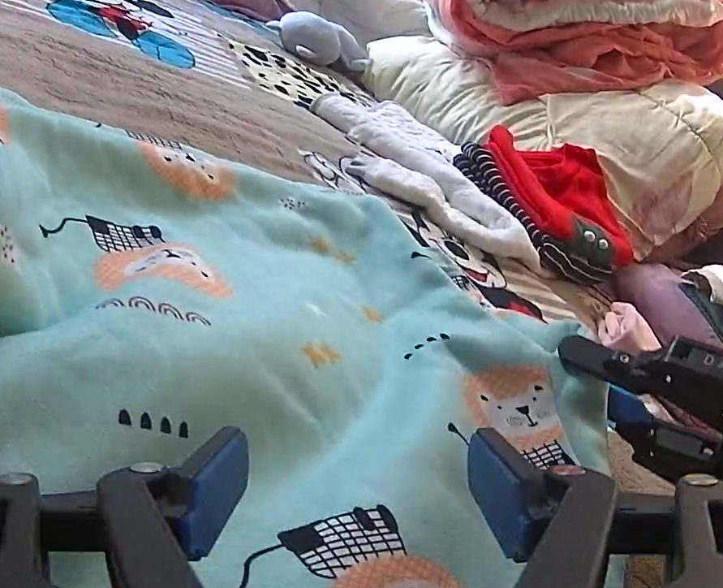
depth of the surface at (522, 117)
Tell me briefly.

0.867 m.

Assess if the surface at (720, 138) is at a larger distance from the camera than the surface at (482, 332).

yes

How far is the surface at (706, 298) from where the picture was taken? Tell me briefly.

0.742 m.

